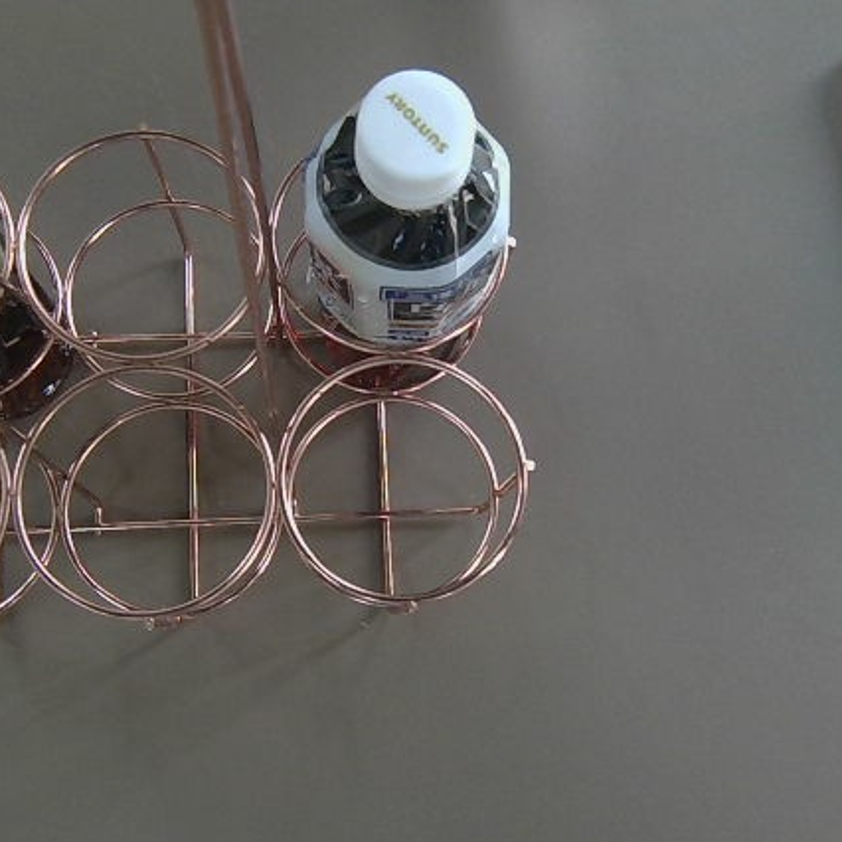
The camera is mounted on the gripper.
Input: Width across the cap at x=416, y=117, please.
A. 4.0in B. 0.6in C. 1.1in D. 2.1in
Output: C. 1.1in
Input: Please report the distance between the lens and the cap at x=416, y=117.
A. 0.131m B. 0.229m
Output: B. 0.229m
